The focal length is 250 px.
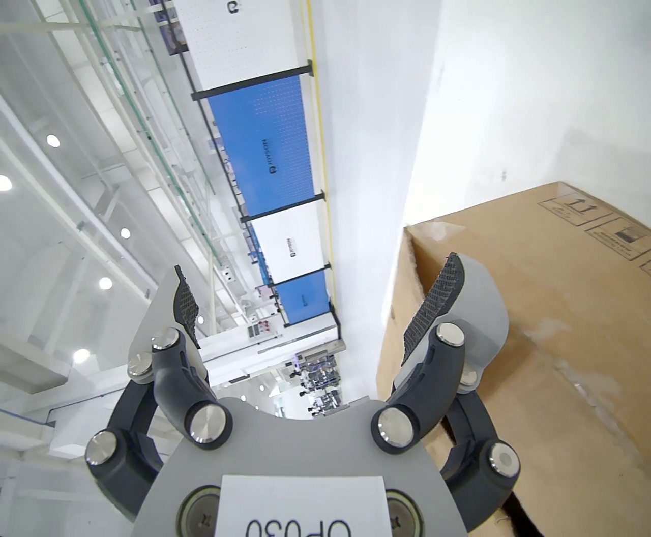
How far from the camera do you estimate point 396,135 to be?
1.419 meters

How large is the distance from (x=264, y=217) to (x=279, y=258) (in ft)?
2.603

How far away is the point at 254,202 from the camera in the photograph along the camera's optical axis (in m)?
3.082

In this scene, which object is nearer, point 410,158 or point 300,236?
point 410,158

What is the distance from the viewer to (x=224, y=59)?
2.079m

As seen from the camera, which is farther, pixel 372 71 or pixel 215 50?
pixel 215 50

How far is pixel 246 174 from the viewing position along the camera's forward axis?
2.826m

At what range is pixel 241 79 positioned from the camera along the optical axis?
221.7 centimetres

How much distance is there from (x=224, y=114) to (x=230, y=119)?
2.95 inches

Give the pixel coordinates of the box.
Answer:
(534,304)

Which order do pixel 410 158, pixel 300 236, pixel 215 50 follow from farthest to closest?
pixel 300 236, pixel 215 50, pixel 410 158

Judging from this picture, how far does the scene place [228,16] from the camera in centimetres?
188.9

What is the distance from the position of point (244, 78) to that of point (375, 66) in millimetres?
1427

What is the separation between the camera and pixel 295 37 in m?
2.130

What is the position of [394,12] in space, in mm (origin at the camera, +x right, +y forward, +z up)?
(400, 1092, 1196)

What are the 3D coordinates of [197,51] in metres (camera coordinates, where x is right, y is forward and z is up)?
(-1.002, 1.976, 1.764)

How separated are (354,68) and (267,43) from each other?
104.7 centimetres

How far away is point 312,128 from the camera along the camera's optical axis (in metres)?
2.711
